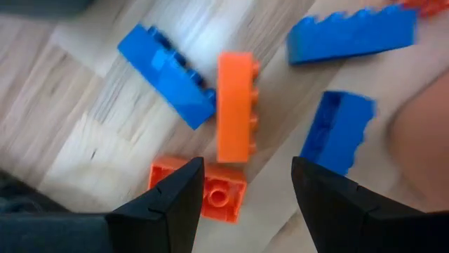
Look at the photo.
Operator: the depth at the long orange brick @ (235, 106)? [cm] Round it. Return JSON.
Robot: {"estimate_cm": 13}
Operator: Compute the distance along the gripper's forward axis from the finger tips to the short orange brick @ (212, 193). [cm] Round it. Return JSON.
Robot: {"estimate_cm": 4}
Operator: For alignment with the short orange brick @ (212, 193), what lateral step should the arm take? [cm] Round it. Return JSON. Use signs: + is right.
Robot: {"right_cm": -2}
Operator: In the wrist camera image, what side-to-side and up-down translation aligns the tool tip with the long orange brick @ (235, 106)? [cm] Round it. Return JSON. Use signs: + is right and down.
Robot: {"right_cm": -1, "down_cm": -2}
